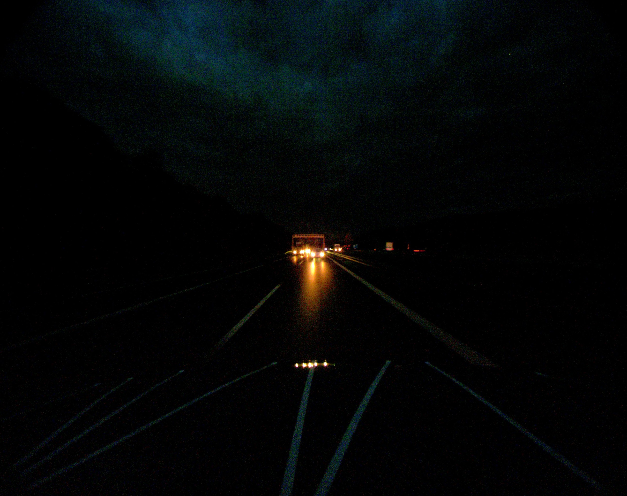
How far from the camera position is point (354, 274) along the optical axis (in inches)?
533

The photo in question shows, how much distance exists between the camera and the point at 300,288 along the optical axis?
9.18 meters

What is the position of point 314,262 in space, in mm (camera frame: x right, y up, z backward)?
(-30, -1335, -23552)

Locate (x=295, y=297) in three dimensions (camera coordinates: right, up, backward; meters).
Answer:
(-0.66, -1.60, -7.54)

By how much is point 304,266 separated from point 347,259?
681 centimetres

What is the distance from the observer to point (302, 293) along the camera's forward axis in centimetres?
816

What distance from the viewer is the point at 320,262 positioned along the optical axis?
24.6 m

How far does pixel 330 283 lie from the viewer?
10.2 m

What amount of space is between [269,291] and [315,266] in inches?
434

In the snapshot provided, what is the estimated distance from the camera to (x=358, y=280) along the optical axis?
430 inches

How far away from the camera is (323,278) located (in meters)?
11.8

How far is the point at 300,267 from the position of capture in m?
19.4

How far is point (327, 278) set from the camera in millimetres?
11867

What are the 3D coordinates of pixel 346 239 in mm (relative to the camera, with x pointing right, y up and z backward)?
(3351, 1169, -22996)
